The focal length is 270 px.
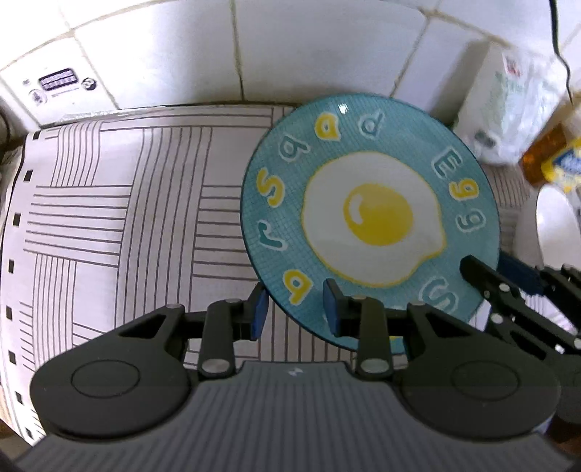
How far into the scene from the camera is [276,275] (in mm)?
175

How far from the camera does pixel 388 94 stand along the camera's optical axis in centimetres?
25.0

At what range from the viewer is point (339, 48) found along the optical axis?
0.653 ft

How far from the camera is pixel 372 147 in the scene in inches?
8.85

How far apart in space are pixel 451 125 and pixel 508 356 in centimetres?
31.1

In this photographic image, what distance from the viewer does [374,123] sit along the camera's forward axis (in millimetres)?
221

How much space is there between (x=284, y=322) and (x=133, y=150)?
22.2 cm

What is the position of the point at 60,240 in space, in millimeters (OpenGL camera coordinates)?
(-243, -14, -208)

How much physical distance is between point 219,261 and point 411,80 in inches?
9.87

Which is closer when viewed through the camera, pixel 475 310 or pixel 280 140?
pixel 475 310

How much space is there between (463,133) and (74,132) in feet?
1.449

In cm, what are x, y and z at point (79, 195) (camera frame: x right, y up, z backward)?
(-22.5, 3.3, -22.1)

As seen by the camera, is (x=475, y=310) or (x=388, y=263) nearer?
(x=475, y=310)

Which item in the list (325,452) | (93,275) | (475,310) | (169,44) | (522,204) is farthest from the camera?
(522,204)

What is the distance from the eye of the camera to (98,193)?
0.735 feet

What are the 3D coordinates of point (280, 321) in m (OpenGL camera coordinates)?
(-0.010, -0.076, -0.207)

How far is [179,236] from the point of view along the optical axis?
220 mm

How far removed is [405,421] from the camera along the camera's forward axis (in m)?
0.042

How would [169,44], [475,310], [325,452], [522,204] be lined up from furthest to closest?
1. [522,204]
2. [169,44]
3. [475,310]
4. [325,452]

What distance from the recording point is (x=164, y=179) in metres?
0.233

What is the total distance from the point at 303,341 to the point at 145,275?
0.473 feet

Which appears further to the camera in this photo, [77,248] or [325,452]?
[77,248]

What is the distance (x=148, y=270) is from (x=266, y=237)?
114 mm
